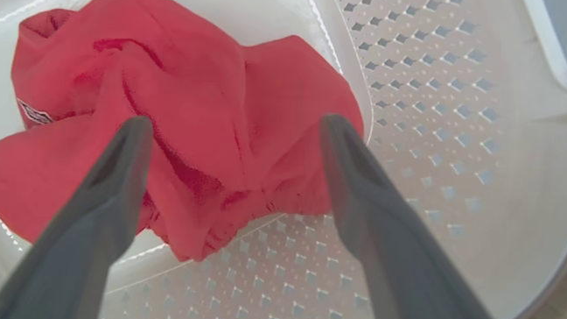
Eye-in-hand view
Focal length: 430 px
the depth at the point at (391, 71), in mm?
The camera is 261 mm from the point at (391, 71).
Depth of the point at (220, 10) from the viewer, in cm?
The point at (220, 10) sits about 26 cm away.
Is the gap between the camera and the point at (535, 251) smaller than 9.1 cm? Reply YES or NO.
NO
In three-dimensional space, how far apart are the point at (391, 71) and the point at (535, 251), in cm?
The distance is about 12 cm.
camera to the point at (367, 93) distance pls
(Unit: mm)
Its depth is about 281 mm.
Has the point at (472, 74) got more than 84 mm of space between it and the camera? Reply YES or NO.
YES
